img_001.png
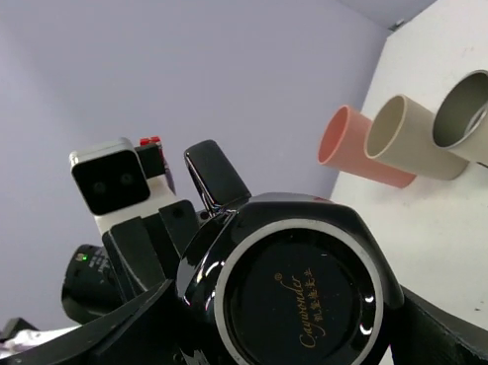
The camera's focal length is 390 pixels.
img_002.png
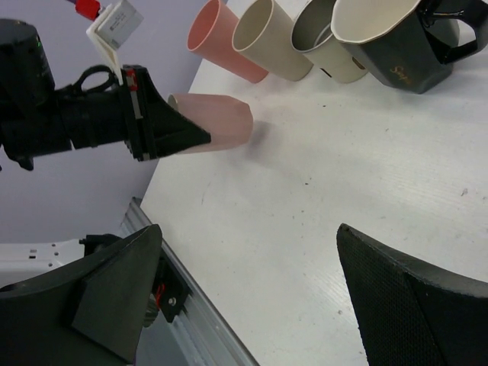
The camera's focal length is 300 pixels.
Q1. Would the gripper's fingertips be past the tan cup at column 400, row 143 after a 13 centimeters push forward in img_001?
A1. No

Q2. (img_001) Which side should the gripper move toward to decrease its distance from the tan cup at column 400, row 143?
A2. right

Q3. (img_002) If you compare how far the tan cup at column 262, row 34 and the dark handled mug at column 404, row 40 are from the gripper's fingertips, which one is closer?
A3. dark handled mug

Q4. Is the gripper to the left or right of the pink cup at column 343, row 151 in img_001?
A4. left

